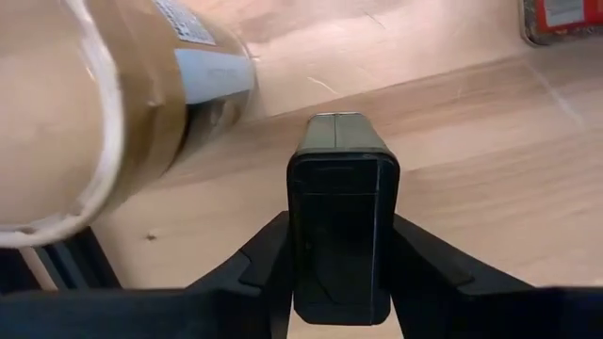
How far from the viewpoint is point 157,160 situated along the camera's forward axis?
0.07 m

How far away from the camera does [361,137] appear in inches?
3.68

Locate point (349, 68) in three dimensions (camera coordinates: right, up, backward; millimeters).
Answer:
(22, 51, -149)

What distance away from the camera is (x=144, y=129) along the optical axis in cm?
5.8

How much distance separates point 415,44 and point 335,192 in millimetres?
102

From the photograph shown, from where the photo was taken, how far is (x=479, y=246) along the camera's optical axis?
0.581 ft

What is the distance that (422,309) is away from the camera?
0.07 meters

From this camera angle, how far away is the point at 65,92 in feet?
0.16

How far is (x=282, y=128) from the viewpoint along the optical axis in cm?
16.0

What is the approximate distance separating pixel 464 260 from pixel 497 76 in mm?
119

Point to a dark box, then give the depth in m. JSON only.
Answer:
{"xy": [341, 226], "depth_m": 0.083}

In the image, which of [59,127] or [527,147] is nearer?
[59,127]

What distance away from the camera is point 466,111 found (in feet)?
0.50

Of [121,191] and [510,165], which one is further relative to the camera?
[510,165]

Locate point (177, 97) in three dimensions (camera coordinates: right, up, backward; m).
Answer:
(-0.028, 0.017, -0.068)

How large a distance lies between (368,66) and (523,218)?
0.12 meters

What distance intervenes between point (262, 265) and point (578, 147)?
0.587ft

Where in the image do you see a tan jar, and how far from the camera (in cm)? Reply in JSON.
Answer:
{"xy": [104, 94], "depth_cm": 4.9}
